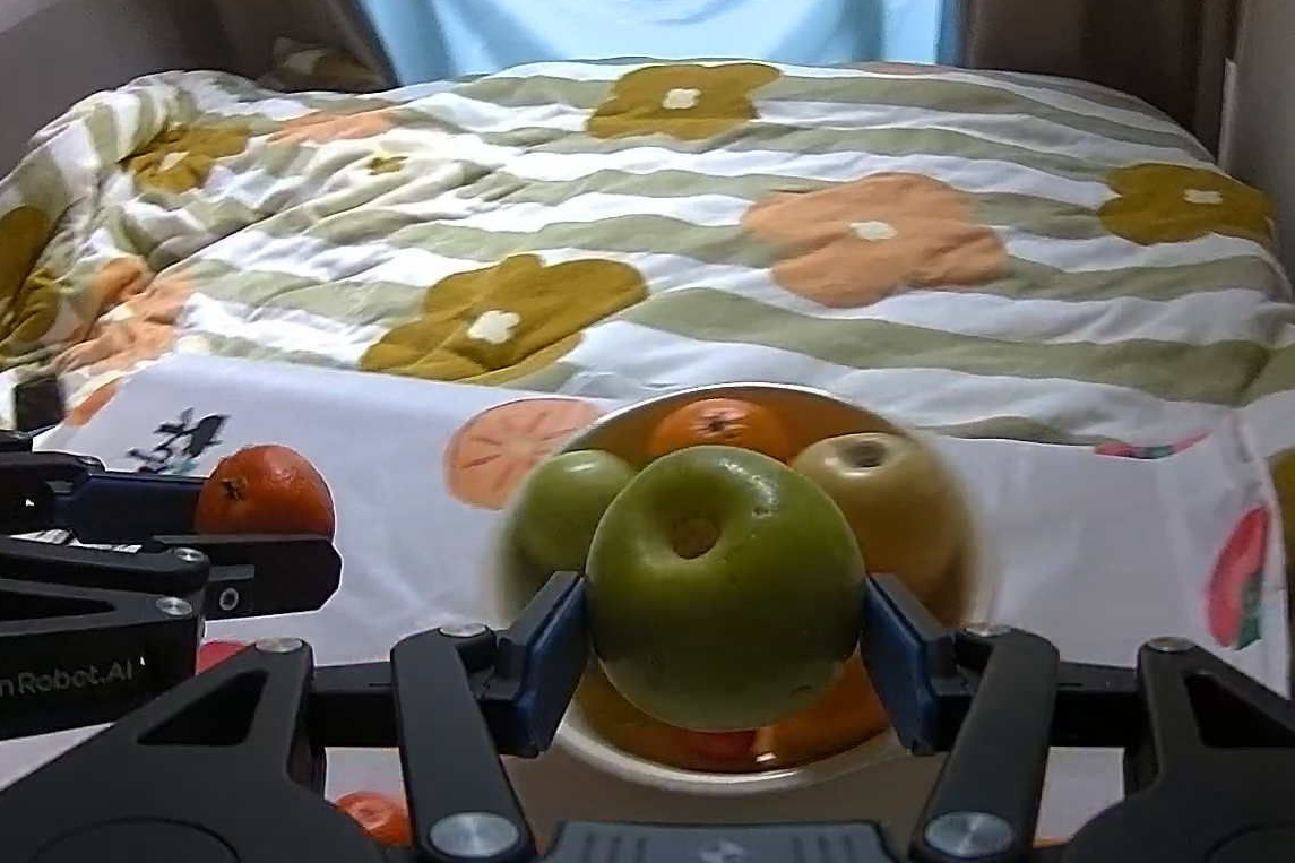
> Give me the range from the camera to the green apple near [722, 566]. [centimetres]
That's 11.9cm.
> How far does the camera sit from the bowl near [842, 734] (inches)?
The depth is 9.9in.
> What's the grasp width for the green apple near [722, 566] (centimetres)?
Something like 4.2cm.
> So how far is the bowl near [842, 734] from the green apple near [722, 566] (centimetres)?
Looks like 16.3cm.
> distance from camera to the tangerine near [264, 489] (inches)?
It's roughly 7.1in from the lens.
